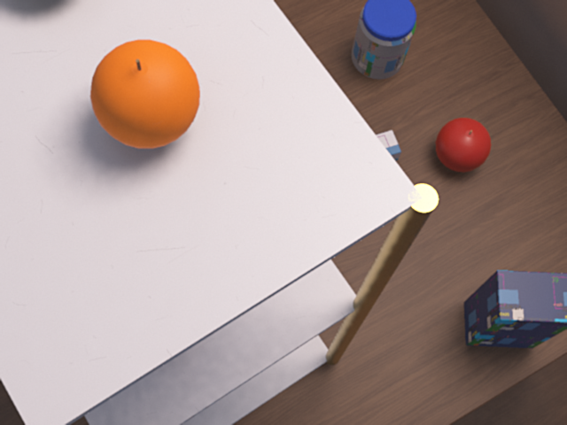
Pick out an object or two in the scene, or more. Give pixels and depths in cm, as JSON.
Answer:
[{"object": "box", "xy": [516, 309], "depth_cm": 101.3}]

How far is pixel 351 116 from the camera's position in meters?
0.580

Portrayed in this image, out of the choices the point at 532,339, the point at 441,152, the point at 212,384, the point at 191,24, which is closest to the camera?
the point at 191,24

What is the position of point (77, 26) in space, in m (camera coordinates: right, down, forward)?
(-0.151, -0.137, 0.595)

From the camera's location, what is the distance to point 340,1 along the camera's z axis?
4.460 feet

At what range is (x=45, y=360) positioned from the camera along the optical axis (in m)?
0.511

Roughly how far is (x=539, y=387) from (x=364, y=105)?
109.2 centimetres

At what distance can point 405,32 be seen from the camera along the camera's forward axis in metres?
1.198

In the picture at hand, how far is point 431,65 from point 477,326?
17.77 inches

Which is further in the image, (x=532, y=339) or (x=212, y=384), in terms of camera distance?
(x=532, y=339)

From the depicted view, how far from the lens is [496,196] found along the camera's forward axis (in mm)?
1250

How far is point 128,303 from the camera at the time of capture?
1.726ft

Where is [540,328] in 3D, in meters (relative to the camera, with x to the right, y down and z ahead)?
(0.331, 0.149, 1.044)

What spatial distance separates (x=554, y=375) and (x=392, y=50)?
1.179 m

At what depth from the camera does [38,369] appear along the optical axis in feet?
1.670

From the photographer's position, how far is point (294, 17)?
1345mm

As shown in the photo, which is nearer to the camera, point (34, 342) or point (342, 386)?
point (34, 342)

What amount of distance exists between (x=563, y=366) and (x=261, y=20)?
67.41 inches
